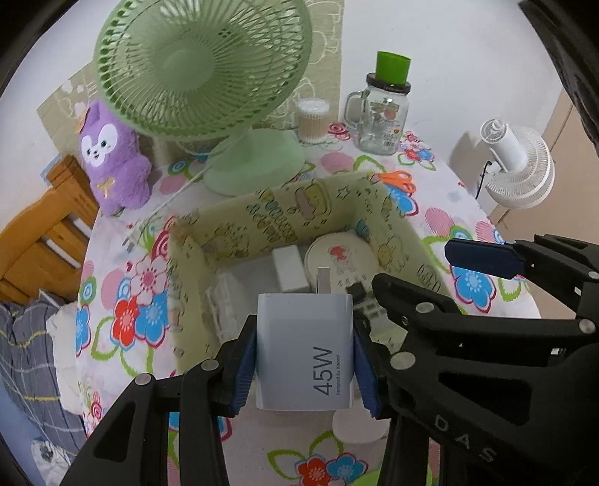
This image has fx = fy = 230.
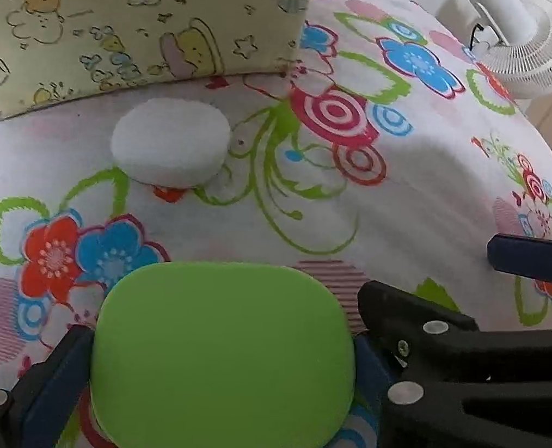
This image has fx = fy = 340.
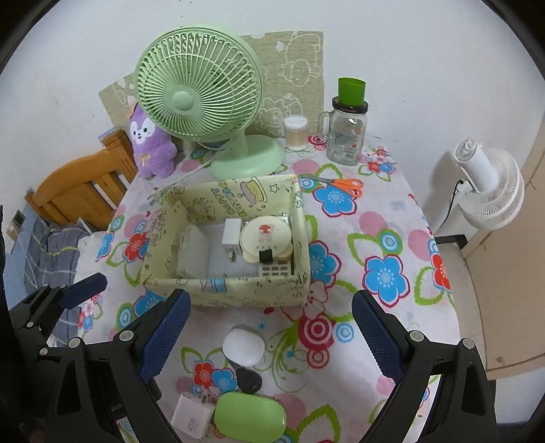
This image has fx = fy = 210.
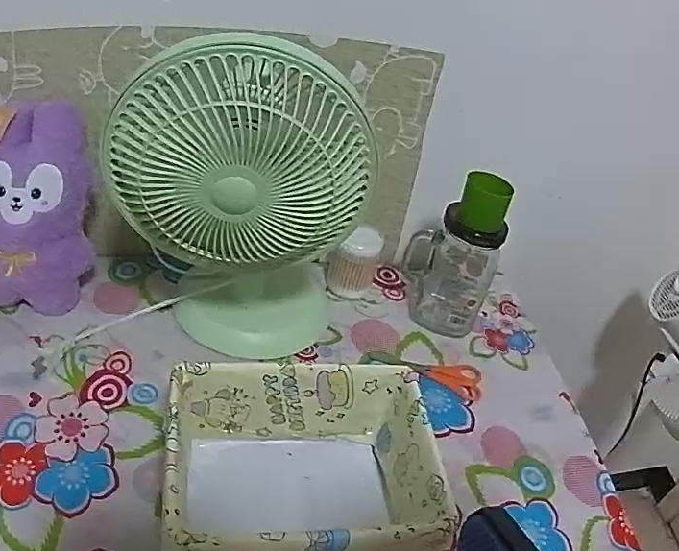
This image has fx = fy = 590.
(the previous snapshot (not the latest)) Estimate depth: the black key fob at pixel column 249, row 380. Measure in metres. 0.220m, roughly.
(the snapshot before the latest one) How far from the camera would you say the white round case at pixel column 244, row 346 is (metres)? Estimated at 0.236m.
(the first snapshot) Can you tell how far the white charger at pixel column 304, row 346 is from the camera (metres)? It's 0.094m away.
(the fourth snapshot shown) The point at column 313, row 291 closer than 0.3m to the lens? no
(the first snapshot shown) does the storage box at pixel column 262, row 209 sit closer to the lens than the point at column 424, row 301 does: no
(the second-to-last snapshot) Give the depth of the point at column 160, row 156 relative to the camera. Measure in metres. The camera is 0.441m from the point at column 160, row 156.
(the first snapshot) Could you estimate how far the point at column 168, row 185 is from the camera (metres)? It's about 0.363m away.
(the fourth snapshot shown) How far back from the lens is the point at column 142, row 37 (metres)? Approximately 0.546m.
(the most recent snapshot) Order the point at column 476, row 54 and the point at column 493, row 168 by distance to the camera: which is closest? The point at column 476, row 54 is closer to the camera.
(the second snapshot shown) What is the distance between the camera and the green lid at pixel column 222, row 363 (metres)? That's 0.100m.
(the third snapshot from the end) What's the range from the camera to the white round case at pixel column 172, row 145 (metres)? I'd estimate 0.136m.
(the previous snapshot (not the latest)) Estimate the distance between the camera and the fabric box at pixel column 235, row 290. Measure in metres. Looks like 0.204m.
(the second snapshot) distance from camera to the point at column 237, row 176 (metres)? Maybe 0.153m.
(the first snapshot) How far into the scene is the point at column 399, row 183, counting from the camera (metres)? Maybe 0.338m.
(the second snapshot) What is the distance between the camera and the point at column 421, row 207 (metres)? Looks like 0.162m.
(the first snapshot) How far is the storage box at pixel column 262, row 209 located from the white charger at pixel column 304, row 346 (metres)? Roughly 0.137m in a straight line.
